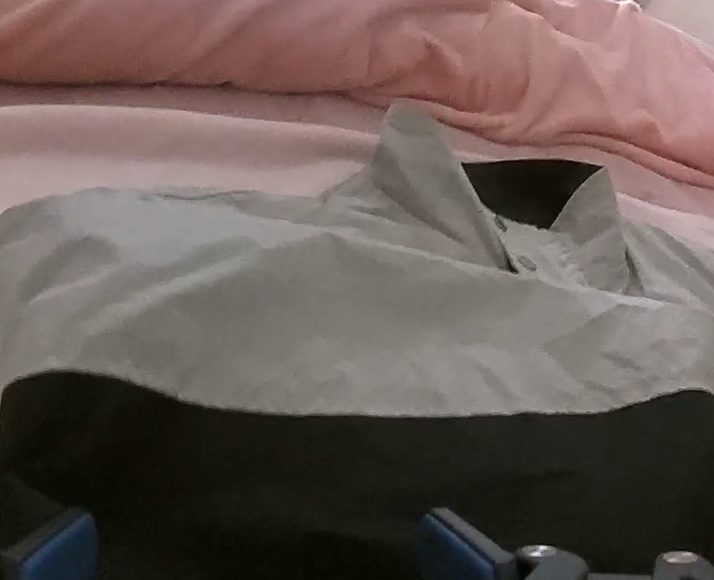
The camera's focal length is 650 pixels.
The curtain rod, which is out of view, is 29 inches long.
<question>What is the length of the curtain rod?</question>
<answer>29 inches</answer>
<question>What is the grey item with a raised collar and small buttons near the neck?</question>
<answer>It is a collared garment that resembles a shirt.</answer>
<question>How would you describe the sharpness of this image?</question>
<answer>The image is somewhat soft and grainy, with limited fine detail.</answer>
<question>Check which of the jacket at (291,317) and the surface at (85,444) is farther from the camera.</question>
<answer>jacket at (291,317)</answer>
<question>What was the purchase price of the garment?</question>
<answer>The photo cannot show that.</answer>
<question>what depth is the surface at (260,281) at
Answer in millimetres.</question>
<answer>237</answer>
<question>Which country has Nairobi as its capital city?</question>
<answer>Kenya</answer>
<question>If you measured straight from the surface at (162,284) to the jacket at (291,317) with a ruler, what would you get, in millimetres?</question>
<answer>47</answer>
